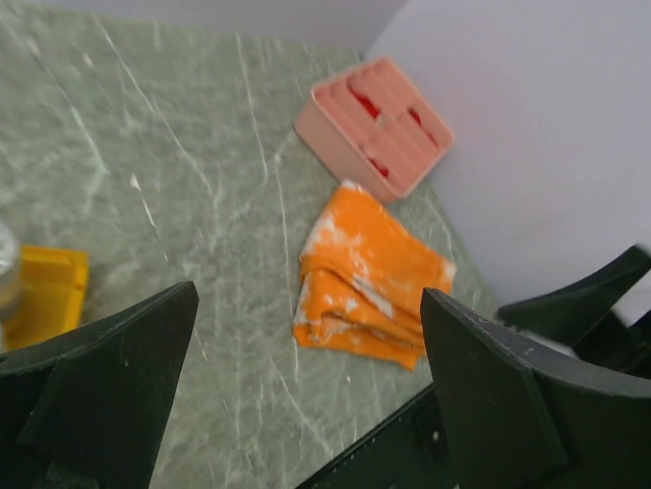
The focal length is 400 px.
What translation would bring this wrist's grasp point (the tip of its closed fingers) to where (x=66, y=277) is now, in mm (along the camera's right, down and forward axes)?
(-255, 13, 250)

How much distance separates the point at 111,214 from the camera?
1.551ft

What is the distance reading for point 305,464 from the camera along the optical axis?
1.561 ft

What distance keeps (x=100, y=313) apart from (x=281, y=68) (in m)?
0.557

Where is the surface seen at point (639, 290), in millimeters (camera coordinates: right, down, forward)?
(540, 75, 675)

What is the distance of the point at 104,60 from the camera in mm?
556

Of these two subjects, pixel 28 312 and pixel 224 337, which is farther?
pixel 224 337

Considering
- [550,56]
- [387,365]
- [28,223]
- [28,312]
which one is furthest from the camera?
[550,56]

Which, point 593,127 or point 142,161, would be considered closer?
point 142,161

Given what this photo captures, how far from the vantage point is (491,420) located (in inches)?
3.40

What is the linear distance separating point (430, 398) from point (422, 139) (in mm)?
499

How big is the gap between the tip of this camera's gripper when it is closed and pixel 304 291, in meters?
0.397

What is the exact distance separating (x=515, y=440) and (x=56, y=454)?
86mm

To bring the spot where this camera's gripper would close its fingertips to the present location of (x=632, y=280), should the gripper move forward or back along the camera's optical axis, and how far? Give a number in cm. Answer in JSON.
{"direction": "forward", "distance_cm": 15.2}

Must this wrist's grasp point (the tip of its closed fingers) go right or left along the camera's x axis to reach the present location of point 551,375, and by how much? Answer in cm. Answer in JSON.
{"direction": "right", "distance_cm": 4.7}

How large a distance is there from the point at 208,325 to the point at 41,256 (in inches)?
7.39

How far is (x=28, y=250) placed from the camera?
1.231ft

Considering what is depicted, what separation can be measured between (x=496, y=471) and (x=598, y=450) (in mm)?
33

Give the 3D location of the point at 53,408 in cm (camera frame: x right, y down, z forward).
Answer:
(-4.9, 2.9, 7.1)

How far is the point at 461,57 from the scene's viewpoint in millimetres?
806

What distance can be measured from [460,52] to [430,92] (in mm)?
97

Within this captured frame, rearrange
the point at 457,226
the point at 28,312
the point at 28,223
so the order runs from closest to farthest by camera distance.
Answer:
the point at 28,312
the point at 28,223
the point at 457,226

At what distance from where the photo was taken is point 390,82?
83.5 cm

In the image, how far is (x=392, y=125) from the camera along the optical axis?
30.41 inches

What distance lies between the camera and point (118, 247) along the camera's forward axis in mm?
462

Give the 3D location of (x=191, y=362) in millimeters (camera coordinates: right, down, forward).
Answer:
(-151, 131, 453)

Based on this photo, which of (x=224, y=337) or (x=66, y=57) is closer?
(x=224, y=337)
